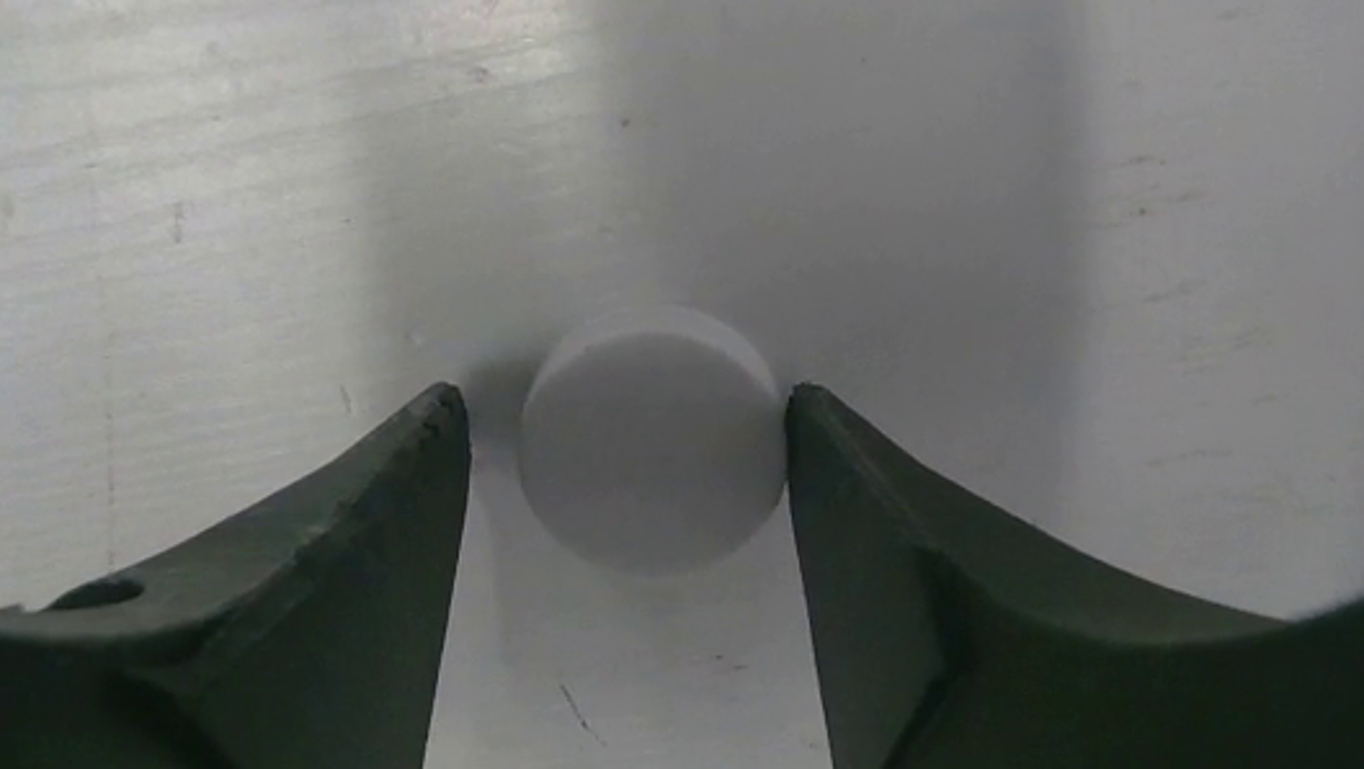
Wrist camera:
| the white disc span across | 3.9 centimetres |
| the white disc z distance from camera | 14.5 centimetres |
